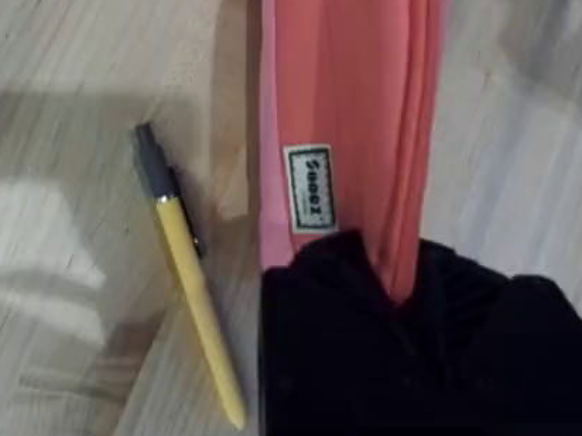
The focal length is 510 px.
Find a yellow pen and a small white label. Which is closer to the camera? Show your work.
Yellow pen: pixel (158, 174), depth ≈ 22.0 cm
Small white label: pixel (308, 174), depth ≈ 19.7 cm
Depths: 19.7 < 22.0
Answer: small white label
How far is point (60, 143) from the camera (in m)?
0.21
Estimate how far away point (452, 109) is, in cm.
29.0
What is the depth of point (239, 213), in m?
0.24
